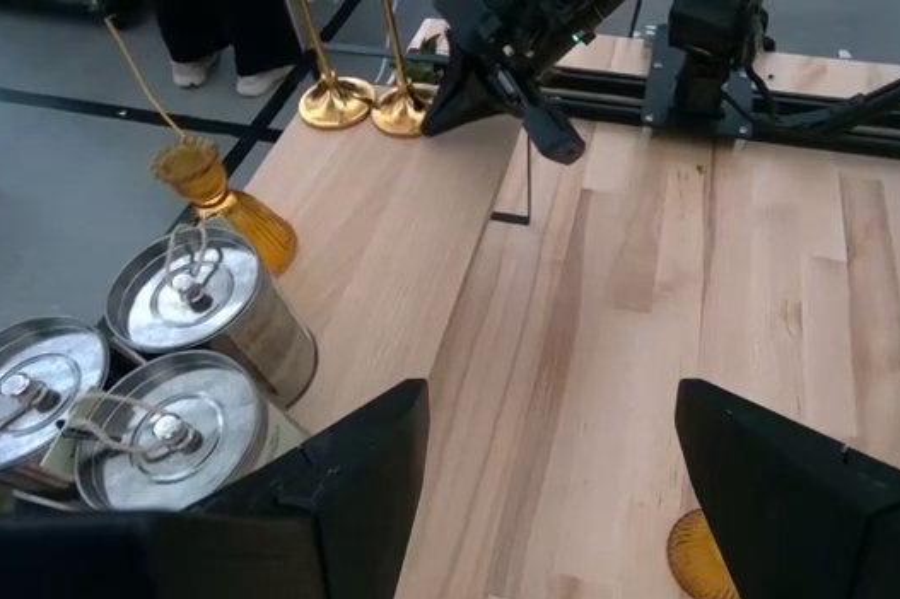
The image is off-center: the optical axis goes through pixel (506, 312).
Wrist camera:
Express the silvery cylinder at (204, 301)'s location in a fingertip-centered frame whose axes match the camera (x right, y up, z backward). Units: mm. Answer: -158, 25, -159
